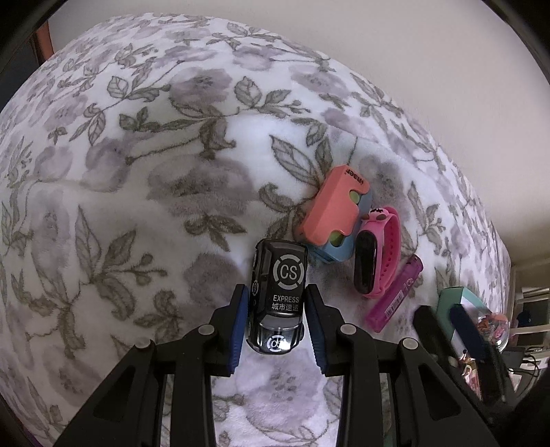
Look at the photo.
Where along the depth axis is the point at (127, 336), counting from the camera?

Approximately 10.1 cm.

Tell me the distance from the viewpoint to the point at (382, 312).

Approximately 14.0 cm.

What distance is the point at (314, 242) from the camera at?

13.0 cm or so.

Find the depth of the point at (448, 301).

The point at (448, 301) sits about 16.0 cm away.

